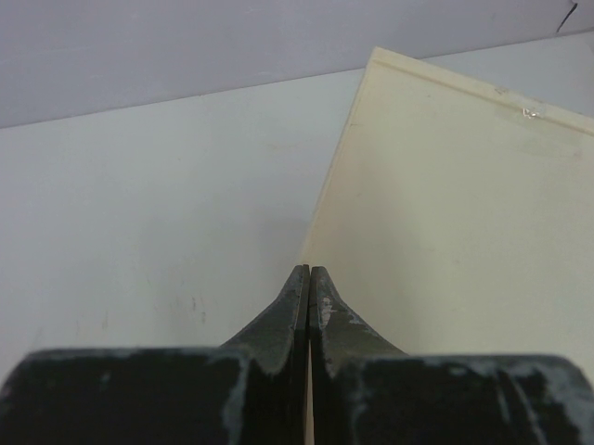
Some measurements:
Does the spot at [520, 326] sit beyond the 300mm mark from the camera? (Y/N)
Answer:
N
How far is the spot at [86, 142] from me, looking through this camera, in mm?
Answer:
438mm
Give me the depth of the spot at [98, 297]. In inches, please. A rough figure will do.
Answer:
15in
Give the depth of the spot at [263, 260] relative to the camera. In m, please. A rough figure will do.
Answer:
0.40m
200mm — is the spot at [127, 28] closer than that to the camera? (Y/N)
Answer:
N
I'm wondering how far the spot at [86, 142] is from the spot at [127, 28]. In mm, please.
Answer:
133mm
